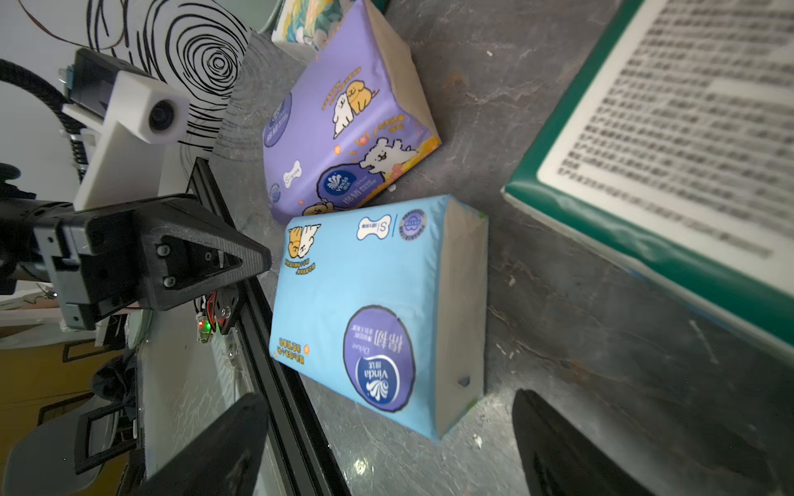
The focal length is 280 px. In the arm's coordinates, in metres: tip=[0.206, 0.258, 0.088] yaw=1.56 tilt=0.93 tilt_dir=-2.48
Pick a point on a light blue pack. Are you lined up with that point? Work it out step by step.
Light blue pack: at (379, 308)
Going straight down, the gripper lands at: (429, 390)
Gap right in the picture ≈ -0.024 m
Gap up in the picture ≈ 0.031 m
Picture right, in the arm's axes = (cos(yaw), sin(yaw)) = (cos(1.56), sin(1.56)) = (0.011, 1.000)
Picture up, in the arm's axes = (-sin(yaw), cos(yaw)) = (-1.000, 0.011)
Move = gap right · picture right + gap up · picture up = -0.024 · (0.011, 1.000) + 0.031 · (-1.000, 0.011) = (-0.031, -0.024) m
Target = tip + move = (0.206, 0.258) + (-0.031, -0.024) = (0.175, 0.234) m
Distance to move = √((-0.031)² + (-0.024)²) = 0.039 m
Lined up (within 0.02 m)? 0.039 ≥ 0.02, so no
